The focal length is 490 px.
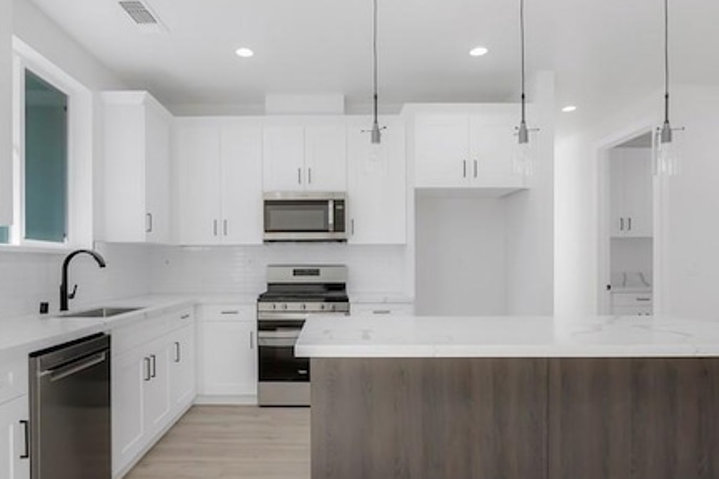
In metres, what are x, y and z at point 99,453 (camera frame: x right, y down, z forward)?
(-1.31, 1.07, 2.33)

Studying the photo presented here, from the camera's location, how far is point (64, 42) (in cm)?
319

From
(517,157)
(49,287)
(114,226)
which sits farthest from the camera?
(114,226)

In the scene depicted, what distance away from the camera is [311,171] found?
4.40 m

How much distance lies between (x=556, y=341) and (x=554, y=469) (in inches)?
21.7

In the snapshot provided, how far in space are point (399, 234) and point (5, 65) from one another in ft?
10.1

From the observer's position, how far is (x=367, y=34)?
10.9ft

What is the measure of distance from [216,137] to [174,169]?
47cm

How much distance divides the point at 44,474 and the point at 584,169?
19.0ft

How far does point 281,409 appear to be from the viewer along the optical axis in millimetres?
4031

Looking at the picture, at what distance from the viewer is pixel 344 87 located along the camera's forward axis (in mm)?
4385

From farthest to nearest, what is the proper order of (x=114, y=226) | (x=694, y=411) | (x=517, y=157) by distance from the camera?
(x=114, y=226), (x=517, y=157), (x=694, y=411)

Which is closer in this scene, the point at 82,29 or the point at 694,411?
the point at 694,411

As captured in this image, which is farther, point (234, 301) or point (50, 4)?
point (234, 301)

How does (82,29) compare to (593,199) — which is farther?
(593,199)

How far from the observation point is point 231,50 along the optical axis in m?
3.55

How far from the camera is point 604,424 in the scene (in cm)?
202

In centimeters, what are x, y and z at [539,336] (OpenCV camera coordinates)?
(75, 41, 207)

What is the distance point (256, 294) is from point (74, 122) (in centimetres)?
208

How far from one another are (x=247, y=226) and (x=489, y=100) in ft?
8.32

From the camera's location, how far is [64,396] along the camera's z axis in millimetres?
2016

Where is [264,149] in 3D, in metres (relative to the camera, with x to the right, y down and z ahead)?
(-0.86, -0.80, 4.39)

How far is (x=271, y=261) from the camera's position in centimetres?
465
